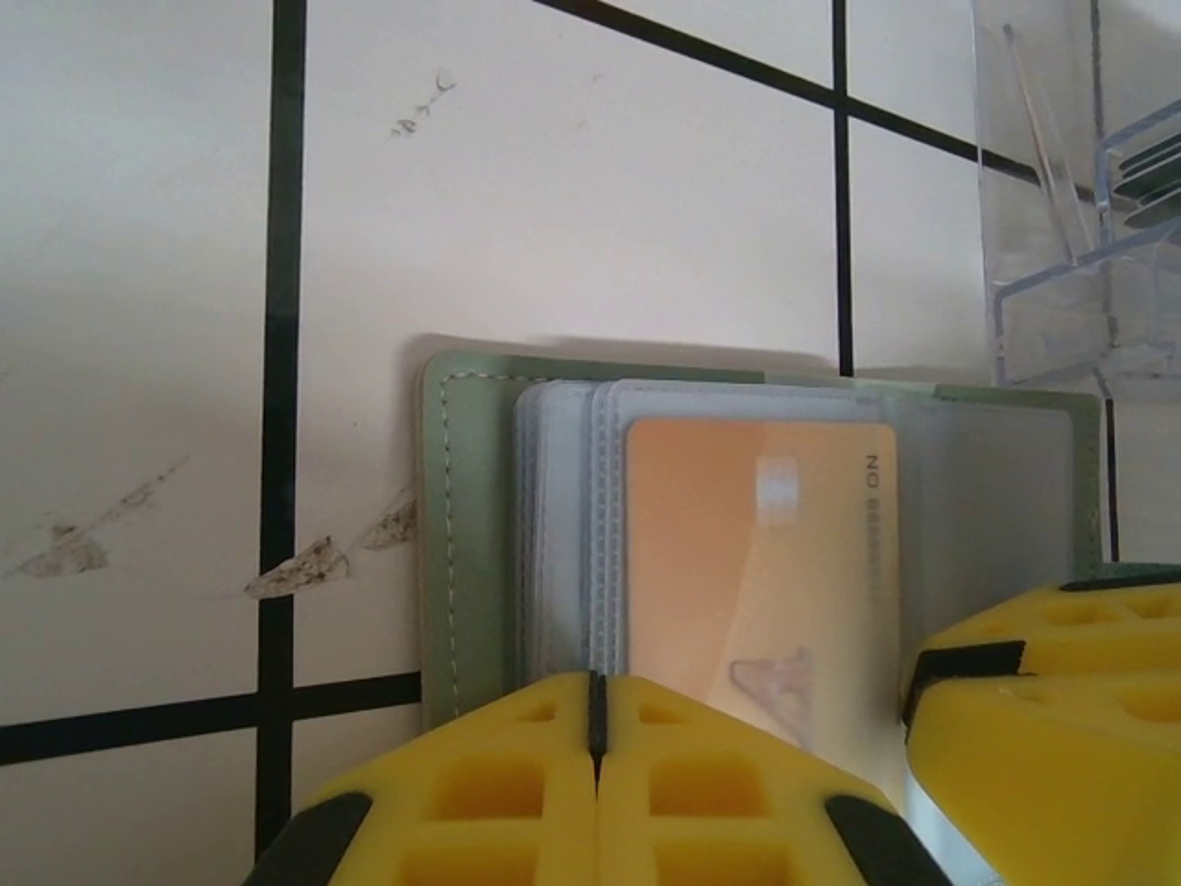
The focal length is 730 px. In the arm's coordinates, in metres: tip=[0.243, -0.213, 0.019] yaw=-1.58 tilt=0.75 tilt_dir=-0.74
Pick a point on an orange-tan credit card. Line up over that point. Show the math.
Orange-tan credit card: at (761, 521)
Where the gripper would land: (553, 692)
Gap right in the picture ≈ 0.028 m
Gap up in the picture ≈ 0.024 m
Picture right, in the arm's axes = (cos(yaw), sin(yaw)) = (cos(-1.58), sin(-1.58)) = (-0.009, -1.000)
Picture up, in the arm's axes = (-sin(yaw), cos(yaw)) = (1.000, -0.009)
Move = gap right * picture right + gap up * picture up = 0.028 * (-0.009, -1.000) + 0.024 * (1.000, -0.009) = (0.024, -0.028) m
New position = tip + move = (0.243, -0.213) + (0.024, -0.028) = (0.267, -0.241) m
Distance to move = sqrt(0.024^2 + (-0.028)^2) = 0.037 m
Already lined up (within 0.02 m)? 0.037 >= 0.02, so no
